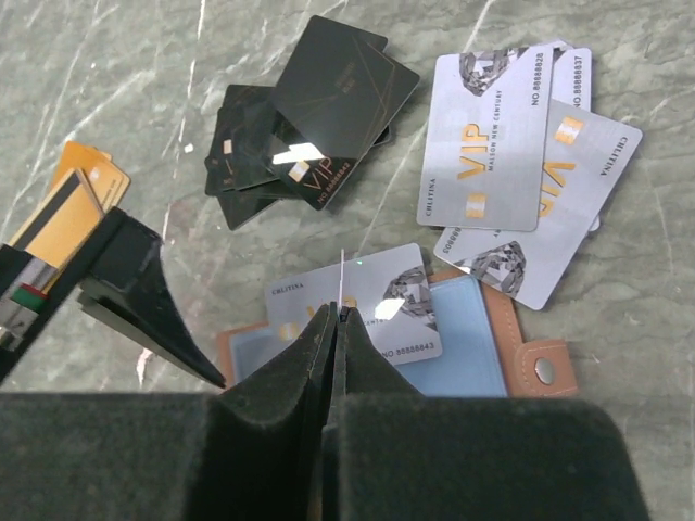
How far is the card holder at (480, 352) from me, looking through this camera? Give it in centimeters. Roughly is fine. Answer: About 21cm.
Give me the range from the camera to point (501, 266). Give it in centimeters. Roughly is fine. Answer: About 21cm.
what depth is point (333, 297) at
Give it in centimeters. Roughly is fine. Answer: About 24cm.
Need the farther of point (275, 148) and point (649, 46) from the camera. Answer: Point (275, 148).
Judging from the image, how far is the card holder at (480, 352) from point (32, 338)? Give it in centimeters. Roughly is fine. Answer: About 17cm.
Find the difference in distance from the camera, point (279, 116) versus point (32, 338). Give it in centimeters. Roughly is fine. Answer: About 13cm.
